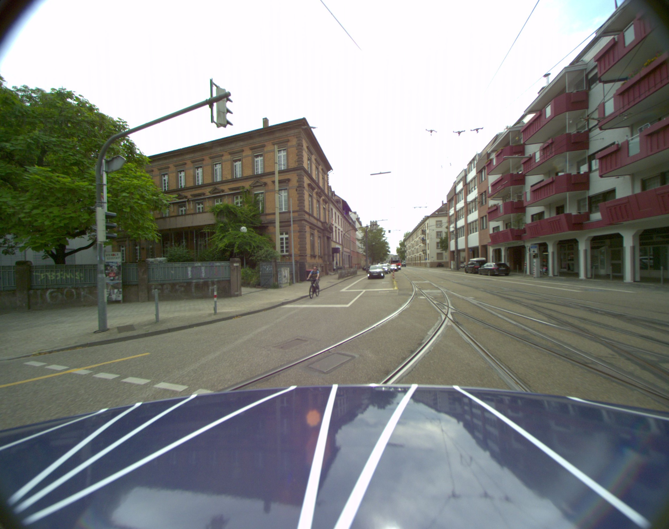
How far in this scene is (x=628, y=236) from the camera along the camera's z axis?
537 inches

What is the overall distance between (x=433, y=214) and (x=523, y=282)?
56811 mm

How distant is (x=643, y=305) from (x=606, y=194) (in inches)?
549

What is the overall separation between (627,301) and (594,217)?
9.87 metres

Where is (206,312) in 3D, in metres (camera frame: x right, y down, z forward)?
(-4.96, 1.75, 8.98)

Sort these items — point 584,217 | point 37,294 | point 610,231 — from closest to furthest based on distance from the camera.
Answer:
point 37,294 → point 610,231 → point 584,217

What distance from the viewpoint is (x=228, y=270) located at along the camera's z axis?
38.7 ft

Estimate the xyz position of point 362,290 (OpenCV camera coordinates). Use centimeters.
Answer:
(188, 163, 1661)

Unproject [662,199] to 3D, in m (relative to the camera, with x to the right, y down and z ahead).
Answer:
(14.87, -3.06, 10.69)

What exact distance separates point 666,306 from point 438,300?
730 centimetres

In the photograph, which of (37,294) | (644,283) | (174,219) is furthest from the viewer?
(174,219)

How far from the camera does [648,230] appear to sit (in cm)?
1259

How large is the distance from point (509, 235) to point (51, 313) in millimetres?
32773

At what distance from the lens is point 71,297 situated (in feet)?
31.0

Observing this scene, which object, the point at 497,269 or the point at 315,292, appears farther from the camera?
the point at 497,269

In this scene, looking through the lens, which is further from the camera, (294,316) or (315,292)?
(315,292)

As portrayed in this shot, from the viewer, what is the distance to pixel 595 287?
1382 centimetres

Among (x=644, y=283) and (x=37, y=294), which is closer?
(x=37, y=294)

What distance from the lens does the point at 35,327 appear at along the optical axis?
7015 mm

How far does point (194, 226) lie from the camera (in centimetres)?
2360

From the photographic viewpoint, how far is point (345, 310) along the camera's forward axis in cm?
938

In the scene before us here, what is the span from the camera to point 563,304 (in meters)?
8.81

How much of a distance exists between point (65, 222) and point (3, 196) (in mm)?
2681
